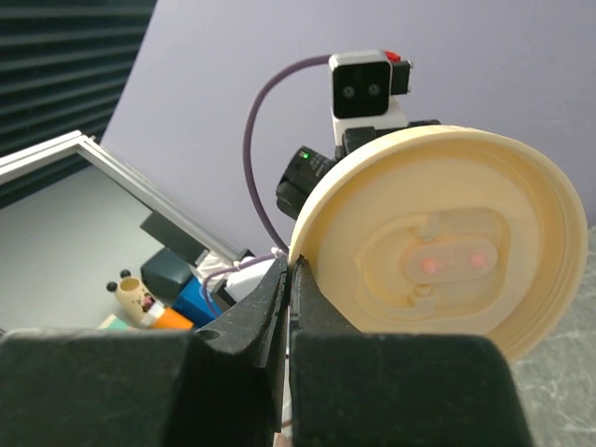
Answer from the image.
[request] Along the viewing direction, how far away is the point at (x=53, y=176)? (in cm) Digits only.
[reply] 329.4
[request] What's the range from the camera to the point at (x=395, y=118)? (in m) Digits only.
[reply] 0.268
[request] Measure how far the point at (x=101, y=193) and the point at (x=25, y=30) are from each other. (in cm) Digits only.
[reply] 152.6
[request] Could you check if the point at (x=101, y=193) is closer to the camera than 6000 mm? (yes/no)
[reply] Yes
